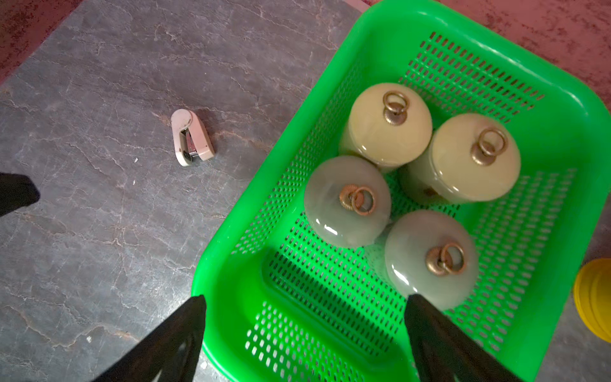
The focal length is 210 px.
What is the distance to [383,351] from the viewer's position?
256mm

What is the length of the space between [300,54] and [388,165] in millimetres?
221

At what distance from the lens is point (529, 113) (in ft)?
0.783

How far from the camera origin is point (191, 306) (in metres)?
0.086

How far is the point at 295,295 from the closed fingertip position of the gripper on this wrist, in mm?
189

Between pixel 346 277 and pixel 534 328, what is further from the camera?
pixel 346 277

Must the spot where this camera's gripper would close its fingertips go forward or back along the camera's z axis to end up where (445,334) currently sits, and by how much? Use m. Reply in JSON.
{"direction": "back", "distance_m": 0.028}

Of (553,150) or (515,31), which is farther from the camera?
(515,31)

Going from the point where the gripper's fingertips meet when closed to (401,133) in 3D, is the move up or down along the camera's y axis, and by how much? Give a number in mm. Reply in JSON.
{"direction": "up", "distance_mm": 98}

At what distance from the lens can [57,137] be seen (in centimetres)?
30.5

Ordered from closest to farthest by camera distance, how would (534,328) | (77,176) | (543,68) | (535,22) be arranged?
(534,328) → (543,68) → (535,22) → (77,176)

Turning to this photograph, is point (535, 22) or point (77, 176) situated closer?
point (535, 22)

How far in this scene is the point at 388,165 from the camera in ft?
0.686

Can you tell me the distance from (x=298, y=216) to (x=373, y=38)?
0.701 ft

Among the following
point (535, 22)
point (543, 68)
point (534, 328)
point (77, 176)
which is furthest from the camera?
point (77, 176)

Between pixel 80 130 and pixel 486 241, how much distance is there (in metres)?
0.546

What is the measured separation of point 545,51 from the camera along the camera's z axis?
10.64 inches

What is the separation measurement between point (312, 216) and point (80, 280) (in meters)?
0.315

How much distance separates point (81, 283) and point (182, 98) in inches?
10.35

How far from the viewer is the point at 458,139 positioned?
20.2 cm

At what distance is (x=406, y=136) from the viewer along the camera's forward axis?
0.203 m

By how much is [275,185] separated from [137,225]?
0.706 feet

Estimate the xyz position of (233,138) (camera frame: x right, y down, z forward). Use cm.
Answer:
(-9.6, -6.5, 30.5)

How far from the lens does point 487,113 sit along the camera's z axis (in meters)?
0.264

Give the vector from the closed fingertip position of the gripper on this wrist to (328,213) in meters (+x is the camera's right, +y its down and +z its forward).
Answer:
(0.024, -0.029, 0.097)

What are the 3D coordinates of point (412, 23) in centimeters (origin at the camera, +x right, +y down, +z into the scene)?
(12.3, -16.8, 23.5)

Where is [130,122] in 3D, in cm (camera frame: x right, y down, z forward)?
(-24.6, -8.8, 30.8)
